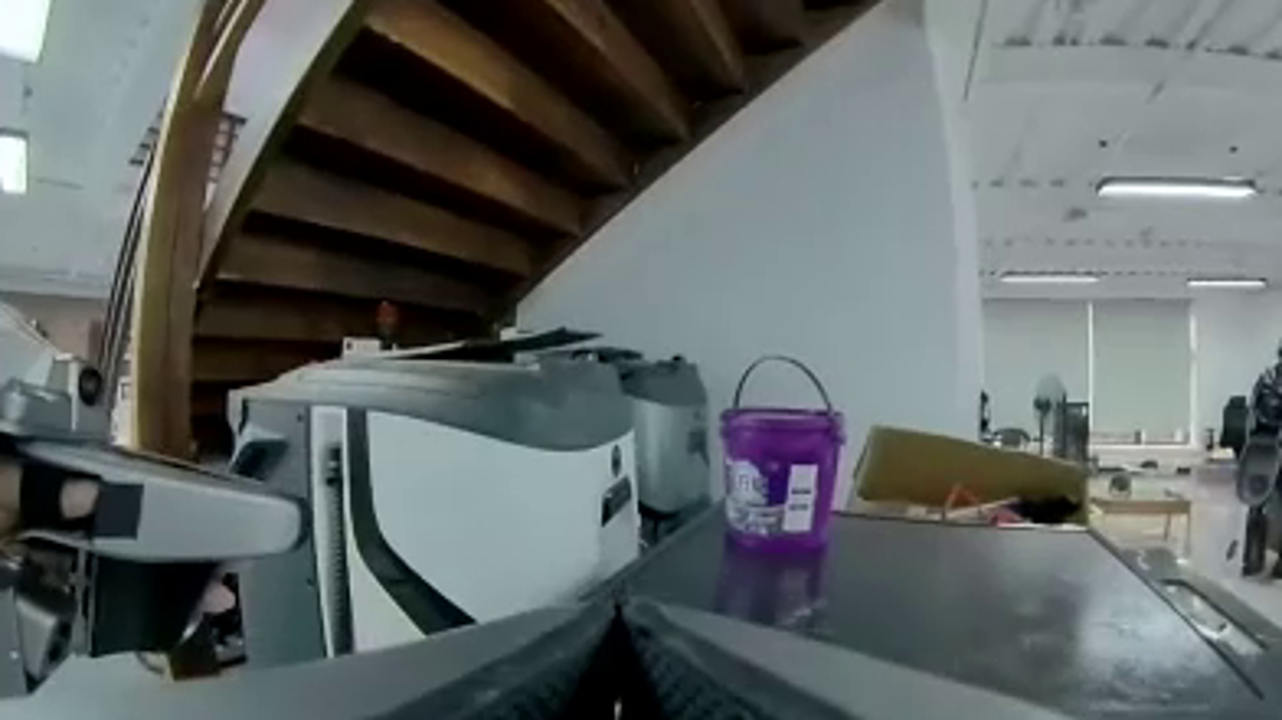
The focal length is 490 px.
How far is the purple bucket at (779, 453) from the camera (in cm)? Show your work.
True span ≈ 14.3 cm
Opposite edges: (724, 454), (838, 454)
Span in pixels = 838 − 724 = 114 px
Depth = focal length × true span / span in pixels = 490 × 14.3 / 114 = 61.5 cm
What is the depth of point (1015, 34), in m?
1.68
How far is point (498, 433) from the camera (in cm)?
62.0
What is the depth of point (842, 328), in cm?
161.5
